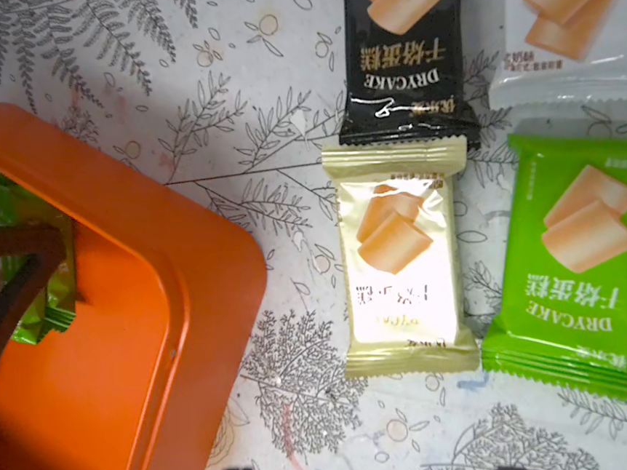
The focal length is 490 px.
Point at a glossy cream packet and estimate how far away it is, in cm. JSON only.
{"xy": [411, 332], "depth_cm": 18.4}
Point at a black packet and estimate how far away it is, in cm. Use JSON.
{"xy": [406, 102], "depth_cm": 17.5}
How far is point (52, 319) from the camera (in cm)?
23.8
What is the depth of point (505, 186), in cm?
18.2
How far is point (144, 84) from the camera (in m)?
0.227
